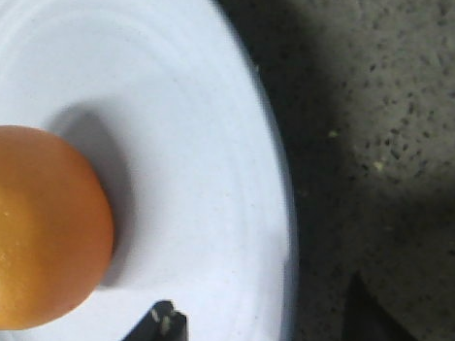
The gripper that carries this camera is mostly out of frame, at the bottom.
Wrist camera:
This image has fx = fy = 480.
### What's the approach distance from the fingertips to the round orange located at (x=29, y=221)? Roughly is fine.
4 cm

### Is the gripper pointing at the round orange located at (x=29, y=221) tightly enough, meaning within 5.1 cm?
no

